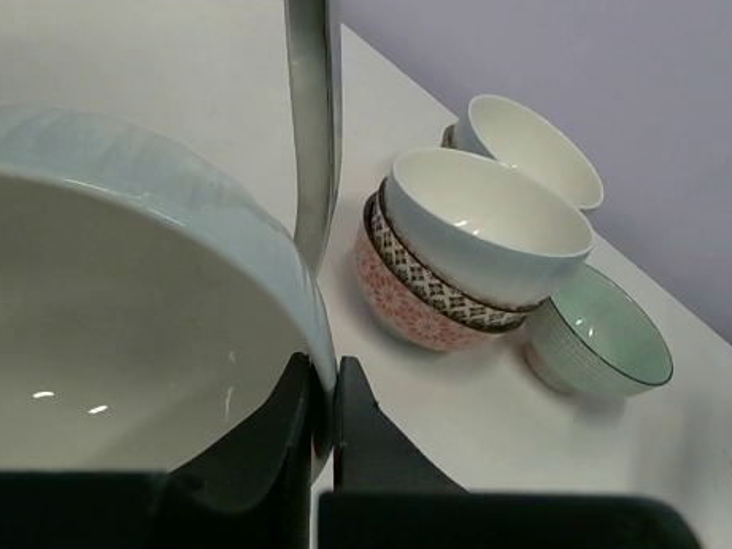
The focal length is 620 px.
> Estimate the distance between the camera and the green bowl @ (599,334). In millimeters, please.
459
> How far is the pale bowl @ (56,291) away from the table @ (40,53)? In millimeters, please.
319
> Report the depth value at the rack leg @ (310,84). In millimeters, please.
153
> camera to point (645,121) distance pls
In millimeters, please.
684
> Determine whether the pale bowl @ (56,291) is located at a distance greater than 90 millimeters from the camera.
yes
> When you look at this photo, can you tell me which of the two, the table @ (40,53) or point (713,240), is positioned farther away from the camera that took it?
point (713,240)
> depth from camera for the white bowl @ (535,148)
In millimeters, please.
490
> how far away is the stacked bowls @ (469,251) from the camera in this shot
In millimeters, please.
305
